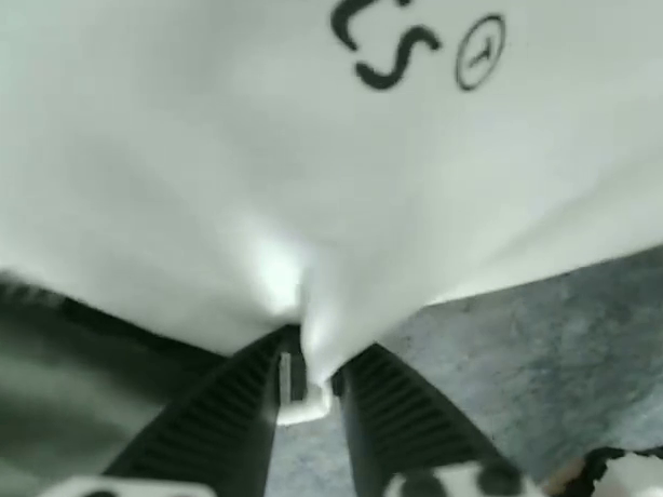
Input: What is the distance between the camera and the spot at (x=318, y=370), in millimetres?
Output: 156 millimetres
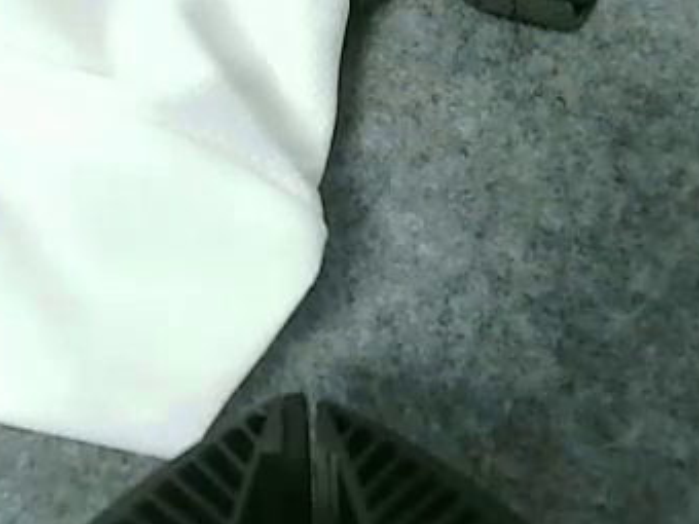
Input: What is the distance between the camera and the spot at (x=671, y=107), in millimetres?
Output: 175 millimetres
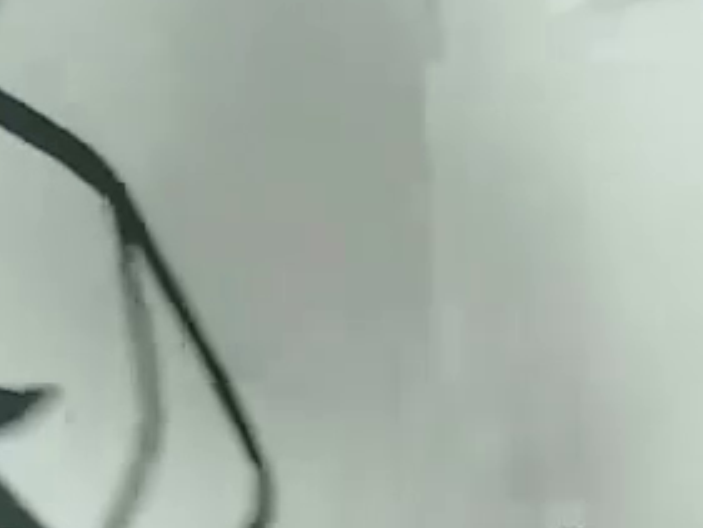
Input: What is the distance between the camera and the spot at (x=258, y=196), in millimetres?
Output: 171 millimetres
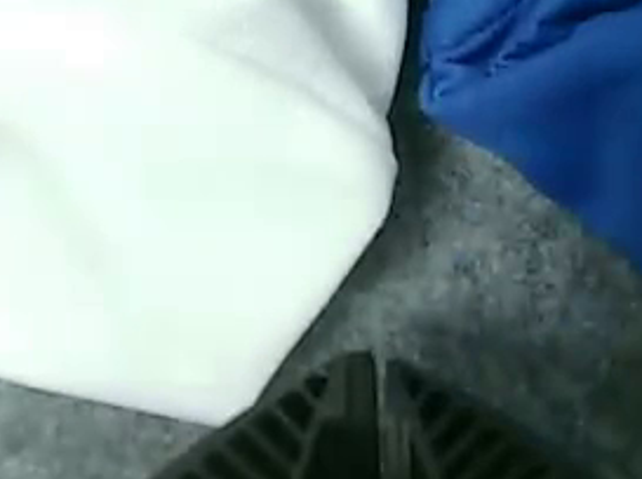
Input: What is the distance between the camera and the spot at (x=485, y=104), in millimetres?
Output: 141 millimetres
